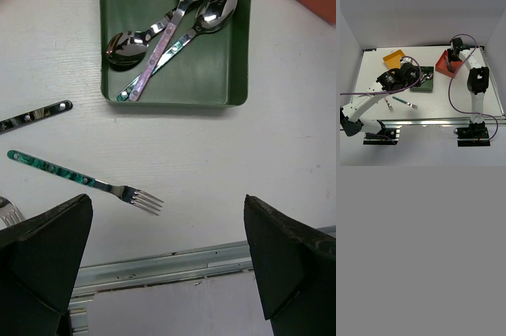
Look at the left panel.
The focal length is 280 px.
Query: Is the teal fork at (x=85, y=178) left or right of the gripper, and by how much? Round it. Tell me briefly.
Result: About 5 inches to the left.
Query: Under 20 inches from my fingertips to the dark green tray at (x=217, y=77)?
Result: Yes
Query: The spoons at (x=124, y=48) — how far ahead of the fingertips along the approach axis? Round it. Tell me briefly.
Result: About 10 inches along the axis.
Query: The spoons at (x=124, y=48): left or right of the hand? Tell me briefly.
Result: Confirmed: left.
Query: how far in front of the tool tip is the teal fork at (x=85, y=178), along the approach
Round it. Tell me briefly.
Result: Around 6 inches to go.
